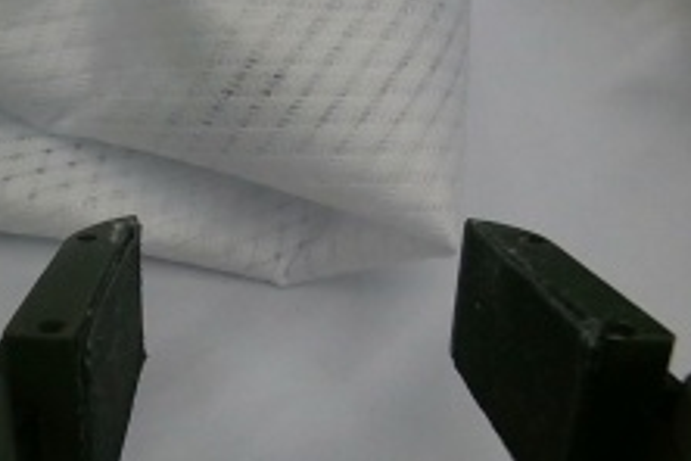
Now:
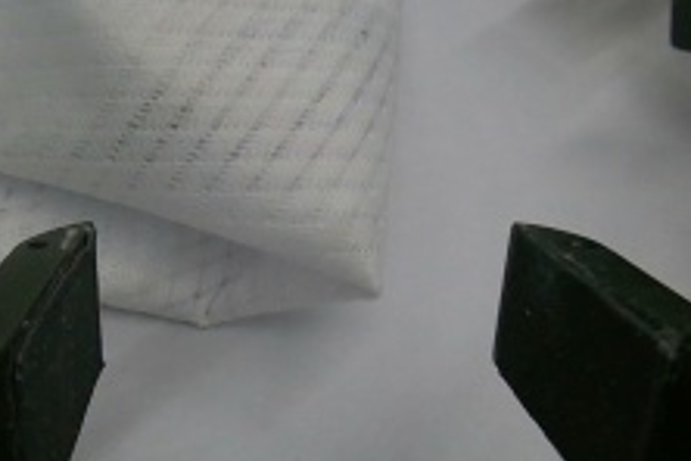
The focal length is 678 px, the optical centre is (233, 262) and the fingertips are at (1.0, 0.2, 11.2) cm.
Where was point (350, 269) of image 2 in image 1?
[428, 227]
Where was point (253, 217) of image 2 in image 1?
[339, 179]
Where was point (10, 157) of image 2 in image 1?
[107, 124]
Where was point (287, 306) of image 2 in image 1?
[365, 265]
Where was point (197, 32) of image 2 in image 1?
[288, 4]
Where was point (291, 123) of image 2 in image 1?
[375, 90]
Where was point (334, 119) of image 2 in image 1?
[415, 87]
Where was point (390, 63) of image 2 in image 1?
[464, 34]
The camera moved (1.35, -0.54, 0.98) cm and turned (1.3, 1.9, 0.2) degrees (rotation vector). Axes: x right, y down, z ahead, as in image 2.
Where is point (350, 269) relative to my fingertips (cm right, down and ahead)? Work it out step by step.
Match in image 1: (428, 227)
Lens distortion: small
Corrected for the turn = (428, 227) rotated by (-1.3, -1.9, -0.2) degrees = (404, 242)
Parallax in x = 404 - 350 = 54 px
Pixels from centre = 404 - 233 = 171 px
Depth = (focal length × move right - pixels from centre × move ahead) / parallax = (678 × 1.35 - 171 × 0.98) / 54 = (915.3 - 167.58) / 54 = 747.72 / 54 = 13.8 cm
Right of the camera = (x - centre x) × depth / focal length = (350 - 233) × 13.8 / 678 = 2.4 cm
Down from the camera = (y - centre y) × depth / focal length = (269 - 262) × 13.8 / 678 = 0.1 cm
Offset = (right, down, depth) - fingertips = (2.4, 0.1, 13.8) - (1.0, 0.2, 11.2) = (1.4, -0.1, 2.6) cm
Between the fingers? no
